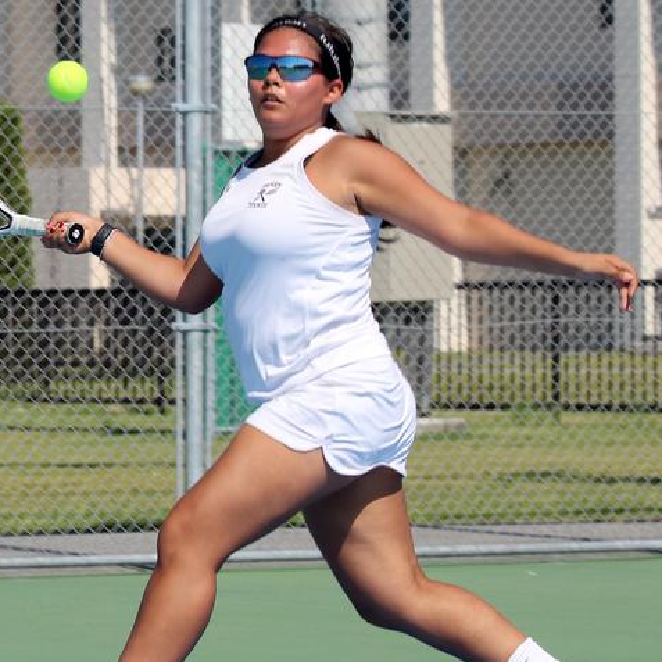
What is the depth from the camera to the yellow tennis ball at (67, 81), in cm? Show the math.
Edge pixels: (67, 59), (67, 103)
True size across the line of sight: about 24.1 cm
Apparent size = 103 - 59 = 44 px
Focal length: about 2250 px
Depth = focal length * true size / apparent size = 2250 * 24.1 / 44 = 1232.4 cm
